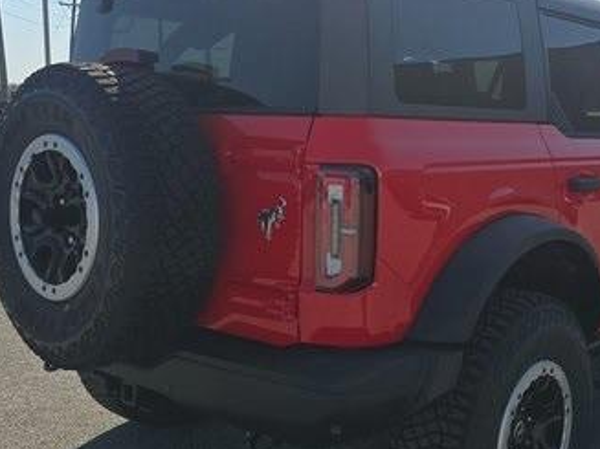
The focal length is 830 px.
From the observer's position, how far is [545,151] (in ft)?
9.51

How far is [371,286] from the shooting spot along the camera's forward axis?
2.33 metres

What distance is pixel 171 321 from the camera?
2494 mm

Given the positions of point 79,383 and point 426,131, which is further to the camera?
point 79,383

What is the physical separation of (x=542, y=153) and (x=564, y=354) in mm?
703

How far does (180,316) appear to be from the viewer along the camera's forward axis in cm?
251

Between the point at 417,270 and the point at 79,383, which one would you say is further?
the point at 79,383

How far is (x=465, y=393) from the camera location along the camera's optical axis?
2485mm

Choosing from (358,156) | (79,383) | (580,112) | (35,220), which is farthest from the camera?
(79,383)

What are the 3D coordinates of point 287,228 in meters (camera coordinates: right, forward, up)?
(-0.03, 2.39, -0.01)

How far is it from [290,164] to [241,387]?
648mm

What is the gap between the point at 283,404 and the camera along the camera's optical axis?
7.60 feet

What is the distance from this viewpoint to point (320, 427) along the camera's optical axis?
229cm

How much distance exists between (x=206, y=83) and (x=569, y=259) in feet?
4.75

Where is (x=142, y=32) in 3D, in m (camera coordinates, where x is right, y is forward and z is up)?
(-0.60, 3.20, 0.74)

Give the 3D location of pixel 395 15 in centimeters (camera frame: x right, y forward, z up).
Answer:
(29, 251, 65)

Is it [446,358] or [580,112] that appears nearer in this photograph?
[446,358]

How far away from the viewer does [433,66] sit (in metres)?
2.60

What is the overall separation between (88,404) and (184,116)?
221 centimetres

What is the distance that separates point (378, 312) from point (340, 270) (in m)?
0.16

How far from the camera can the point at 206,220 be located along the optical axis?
246 cm

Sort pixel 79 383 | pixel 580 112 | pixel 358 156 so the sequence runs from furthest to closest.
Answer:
pixel 79 383, pixel 580 112, pixel 358 156

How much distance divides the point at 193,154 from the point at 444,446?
44.5 inches
